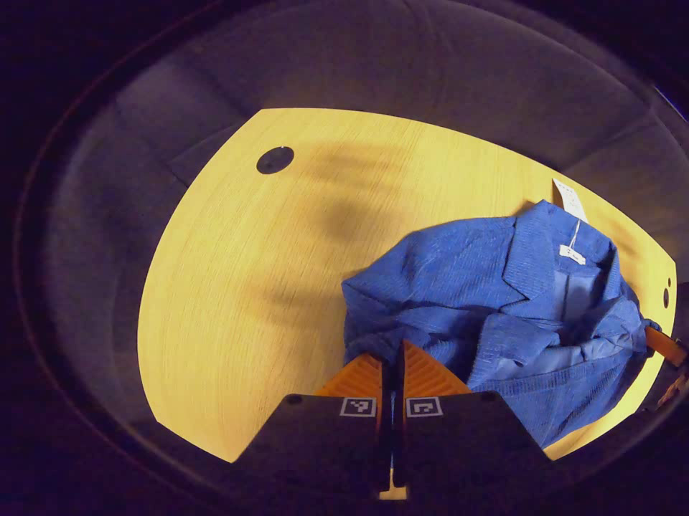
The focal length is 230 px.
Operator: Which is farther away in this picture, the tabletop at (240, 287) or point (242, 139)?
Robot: Point (242, 139)
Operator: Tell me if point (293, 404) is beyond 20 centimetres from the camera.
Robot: No
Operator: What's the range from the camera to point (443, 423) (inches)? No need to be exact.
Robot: 2 inches
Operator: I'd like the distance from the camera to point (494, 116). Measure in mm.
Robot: 192 millimetres
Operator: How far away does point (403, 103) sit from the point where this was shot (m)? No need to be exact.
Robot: 0.24 metres
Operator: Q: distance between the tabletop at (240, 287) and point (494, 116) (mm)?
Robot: 393 millimetres
